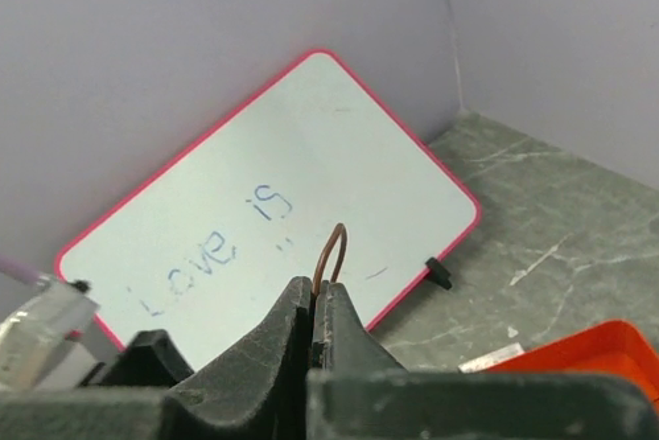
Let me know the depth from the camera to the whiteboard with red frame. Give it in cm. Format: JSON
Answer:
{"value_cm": 65.1}
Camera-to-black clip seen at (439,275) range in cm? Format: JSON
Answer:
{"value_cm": 67.2}
